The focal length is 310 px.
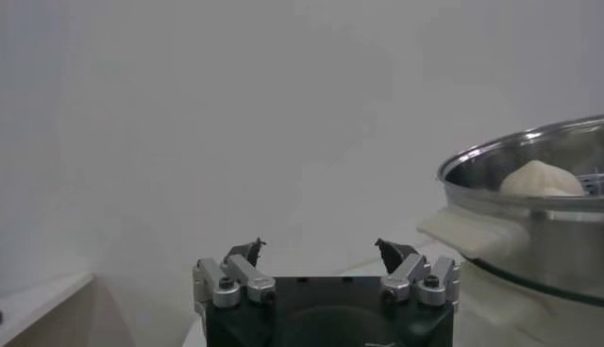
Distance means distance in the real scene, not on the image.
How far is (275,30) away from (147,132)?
0.31 metres

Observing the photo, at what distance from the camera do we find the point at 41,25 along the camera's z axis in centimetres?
55.1

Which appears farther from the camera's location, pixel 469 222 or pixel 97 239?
pixel 97 239

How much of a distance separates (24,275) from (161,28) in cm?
58.1

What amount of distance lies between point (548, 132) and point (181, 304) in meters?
0.72

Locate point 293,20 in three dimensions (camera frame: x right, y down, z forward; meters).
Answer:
(-0.017, -0.282, 0.564)

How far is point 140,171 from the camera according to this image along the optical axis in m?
0.61

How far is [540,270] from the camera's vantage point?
0.722ft

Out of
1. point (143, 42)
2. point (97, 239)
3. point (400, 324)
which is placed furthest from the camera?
point (97, 239)

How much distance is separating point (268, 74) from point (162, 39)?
7.92 inches

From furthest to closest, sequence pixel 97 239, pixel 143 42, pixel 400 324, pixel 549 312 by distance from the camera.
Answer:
pixel 97 239 → pixel 143 42 → pixel 549 312 → pixel 400 324

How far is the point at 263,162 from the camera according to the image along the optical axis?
61.4cm

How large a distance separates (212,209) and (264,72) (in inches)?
11.40

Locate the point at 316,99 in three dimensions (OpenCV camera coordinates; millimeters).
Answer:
(25, -144, 594)

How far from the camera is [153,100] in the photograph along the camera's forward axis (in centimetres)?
58.4

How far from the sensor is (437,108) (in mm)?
605

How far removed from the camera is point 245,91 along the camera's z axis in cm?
58.7

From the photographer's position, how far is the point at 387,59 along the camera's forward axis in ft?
1.92

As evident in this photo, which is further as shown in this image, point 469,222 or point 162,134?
point 162,134

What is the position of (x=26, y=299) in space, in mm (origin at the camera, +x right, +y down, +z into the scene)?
(-536, 241, 596)

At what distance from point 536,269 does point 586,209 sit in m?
0.06

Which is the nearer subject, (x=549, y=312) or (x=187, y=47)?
(x=549, y=312)

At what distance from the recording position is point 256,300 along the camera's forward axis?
0.15m
